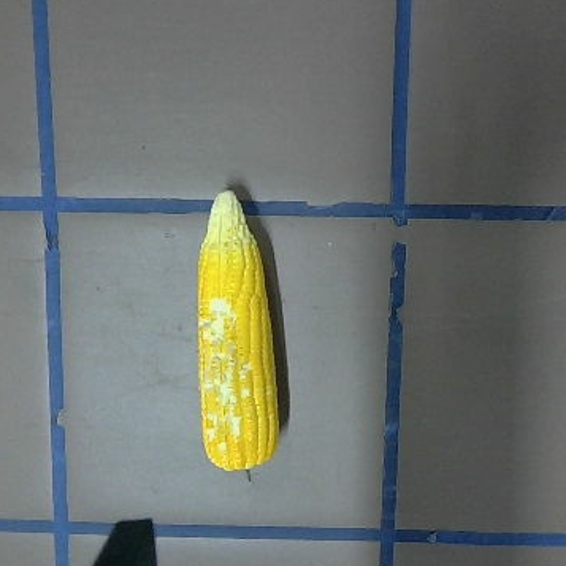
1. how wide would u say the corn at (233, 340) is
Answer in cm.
Probably around 4.7 cm.
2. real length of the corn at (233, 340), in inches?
I'd say 7.2 in.
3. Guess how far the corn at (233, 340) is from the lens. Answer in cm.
I'd say 47.2 cm.
